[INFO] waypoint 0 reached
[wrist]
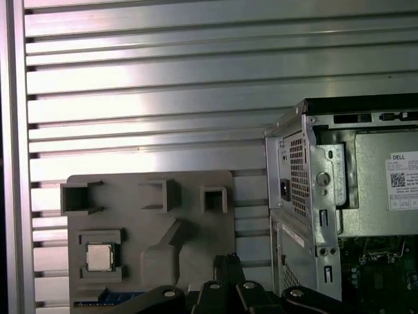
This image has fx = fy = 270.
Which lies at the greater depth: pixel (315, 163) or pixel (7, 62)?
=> My answer is pixel (7, 62).
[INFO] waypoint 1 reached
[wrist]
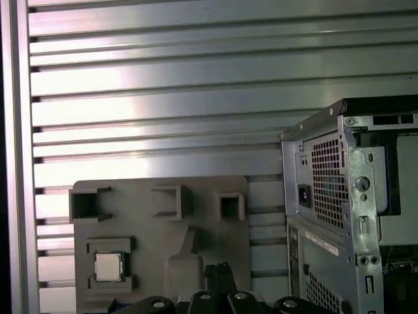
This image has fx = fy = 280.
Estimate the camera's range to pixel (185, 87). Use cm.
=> The depth is 36.5 cm.
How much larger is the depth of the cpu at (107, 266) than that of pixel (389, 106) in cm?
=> by 14.0 cm
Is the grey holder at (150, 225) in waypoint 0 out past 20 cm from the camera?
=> yep
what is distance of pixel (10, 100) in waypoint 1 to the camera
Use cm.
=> I'd say 36.3 cm.
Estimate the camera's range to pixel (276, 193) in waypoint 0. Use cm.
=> 34.5 cm.
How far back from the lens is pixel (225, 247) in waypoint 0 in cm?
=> 35.2 cm, roughly.
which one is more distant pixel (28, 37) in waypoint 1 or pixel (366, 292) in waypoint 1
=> Pixel (28, 37) in waypoint 1 is farther.
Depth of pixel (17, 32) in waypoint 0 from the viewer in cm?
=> It's roughly 37.8 cm from the lens.
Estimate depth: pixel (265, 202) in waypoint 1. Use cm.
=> Close to 35.5 cm.
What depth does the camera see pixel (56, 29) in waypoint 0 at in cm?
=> That's 37.7 cm.
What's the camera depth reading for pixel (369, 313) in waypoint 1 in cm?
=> Somewhere near 17.8 cm.
